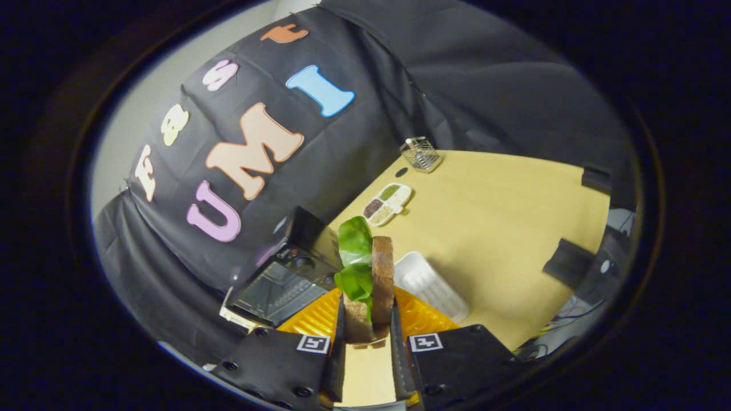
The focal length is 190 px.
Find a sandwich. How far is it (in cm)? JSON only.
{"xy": [364, 280], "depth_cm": 10.3}
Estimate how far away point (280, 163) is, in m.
0.669
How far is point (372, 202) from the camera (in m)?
0.612
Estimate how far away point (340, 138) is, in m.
0.696
